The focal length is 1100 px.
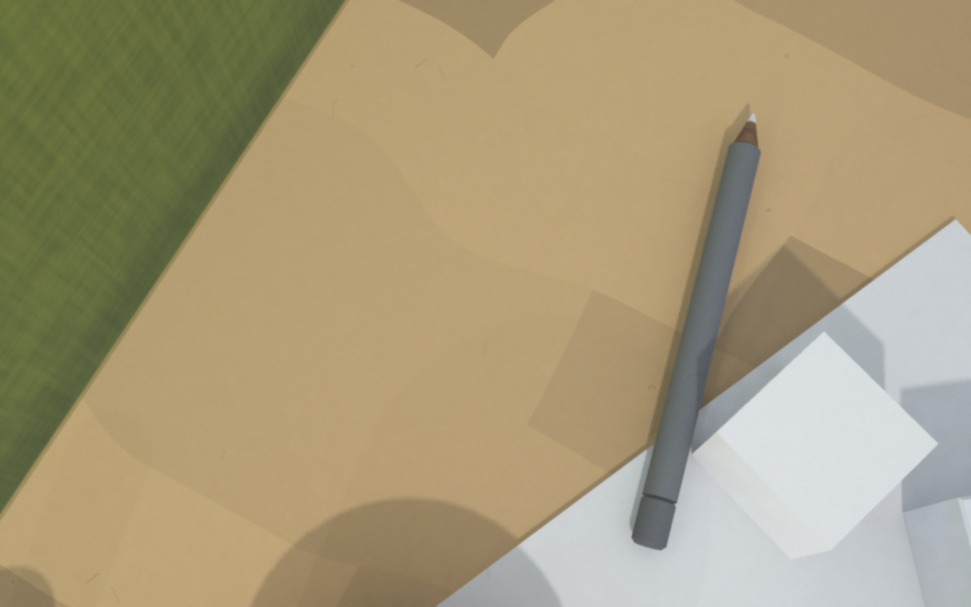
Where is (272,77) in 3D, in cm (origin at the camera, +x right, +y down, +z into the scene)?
(-13.6, -14.5, 70.4)

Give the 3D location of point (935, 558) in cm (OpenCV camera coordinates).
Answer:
(10.9, 6.2, 26.7)

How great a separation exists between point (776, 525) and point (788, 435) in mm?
28

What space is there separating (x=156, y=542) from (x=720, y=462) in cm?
14.6

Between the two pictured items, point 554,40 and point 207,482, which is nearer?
point 207,482

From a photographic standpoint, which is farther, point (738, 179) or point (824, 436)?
point (738, 179)

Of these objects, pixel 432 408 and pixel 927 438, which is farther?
pixel 432 408

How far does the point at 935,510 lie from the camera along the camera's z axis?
0.263m

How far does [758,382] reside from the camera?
294mm

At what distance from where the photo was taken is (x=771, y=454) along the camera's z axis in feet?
0.831

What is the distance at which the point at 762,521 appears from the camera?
278 mm

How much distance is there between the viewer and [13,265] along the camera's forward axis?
1.774 feet

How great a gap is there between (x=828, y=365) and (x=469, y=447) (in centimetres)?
9.4

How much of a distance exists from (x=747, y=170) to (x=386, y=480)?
5.07 inches

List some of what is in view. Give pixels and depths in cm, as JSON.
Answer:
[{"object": "pen", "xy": [697, 342], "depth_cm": 28.8}]

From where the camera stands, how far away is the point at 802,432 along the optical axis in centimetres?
25.5

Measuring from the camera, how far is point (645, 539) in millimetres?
275

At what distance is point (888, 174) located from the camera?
313 millimetres
